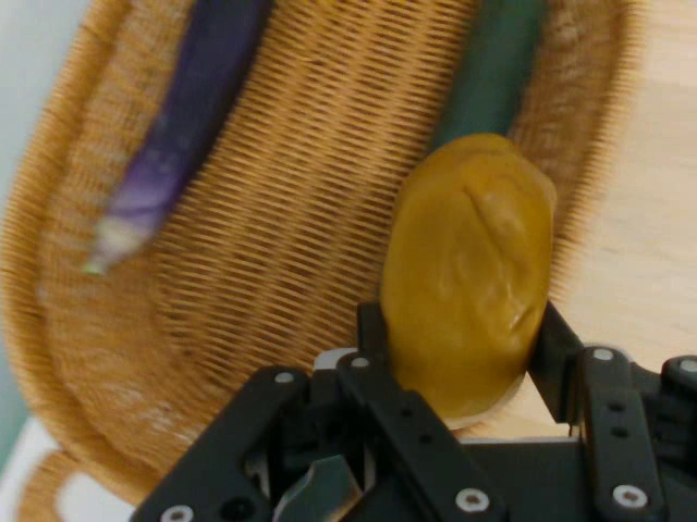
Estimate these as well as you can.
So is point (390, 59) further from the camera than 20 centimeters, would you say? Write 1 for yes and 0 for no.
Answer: 1
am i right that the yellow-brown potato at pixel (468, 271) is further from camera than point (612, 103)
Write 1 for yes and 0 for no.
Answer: 0
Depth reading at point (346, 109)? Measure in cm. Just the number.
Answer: 37.3
